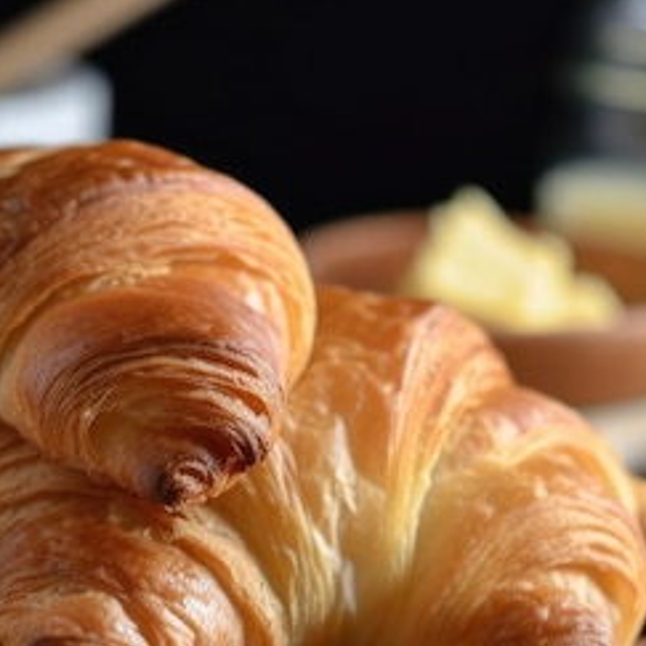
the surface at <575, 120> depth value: 108.9 cm
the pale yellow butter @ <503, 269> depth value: 96.7 cm
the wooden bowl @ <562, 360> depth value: 93.6 cm
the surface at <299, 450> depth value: 73.4 cm
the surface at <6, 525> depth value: 72.7 cm
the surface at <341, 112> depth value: 119.9 cm
